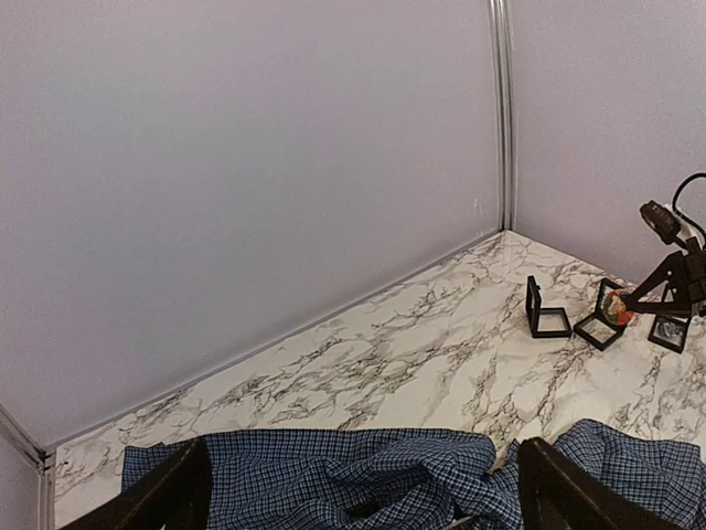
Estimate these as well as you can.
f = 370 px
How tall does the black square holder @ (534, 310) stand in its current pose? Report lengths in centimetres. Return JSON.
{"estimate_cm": 7.9}

